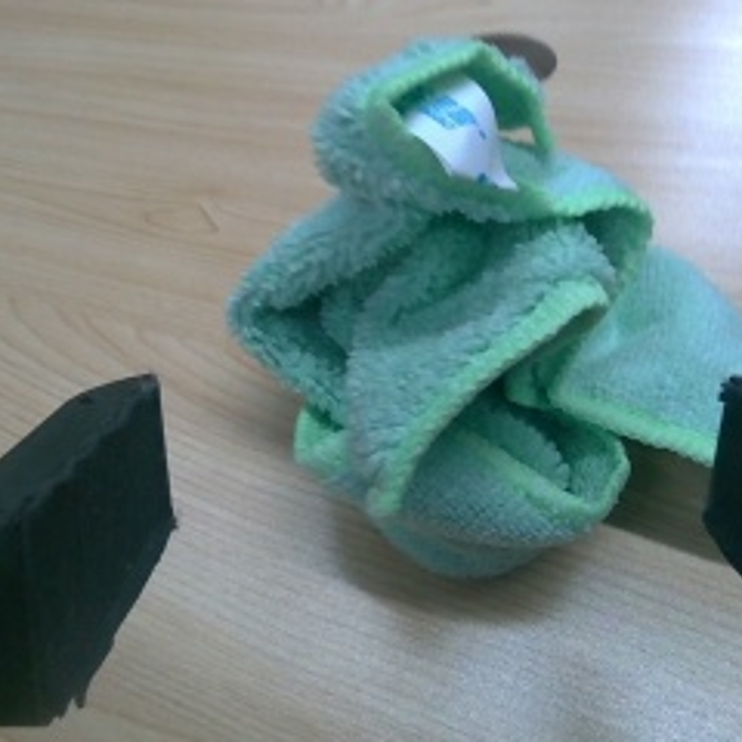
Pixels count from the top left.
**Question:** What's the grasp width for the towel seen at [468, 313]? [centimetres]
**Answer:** About 8.5 cm.

